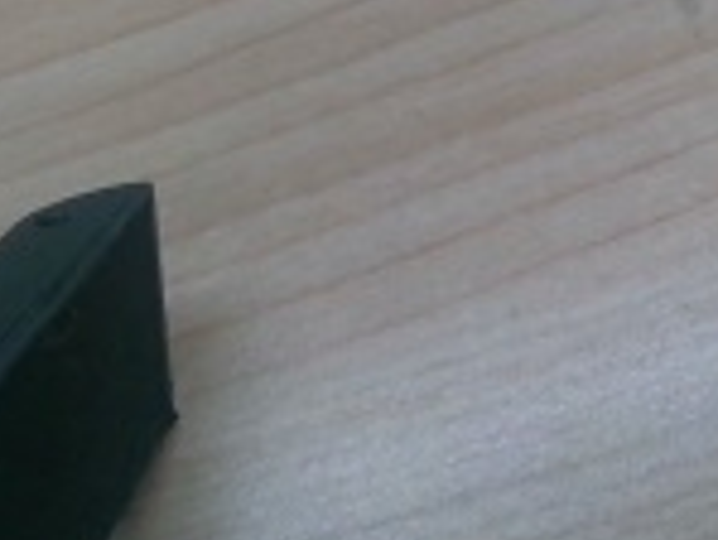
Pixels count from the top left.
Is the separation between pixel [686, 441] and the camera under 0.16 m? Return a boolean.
true
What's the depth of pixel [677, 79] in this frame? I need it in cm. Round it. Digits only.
13
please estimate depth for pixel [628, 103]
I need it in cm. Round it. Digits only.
12
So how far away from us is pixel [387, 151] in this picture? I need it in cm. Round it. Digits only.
12
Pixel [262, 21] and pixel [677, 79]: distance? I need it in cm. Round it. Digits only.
5
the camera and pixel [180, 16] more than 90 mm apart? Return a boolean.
true
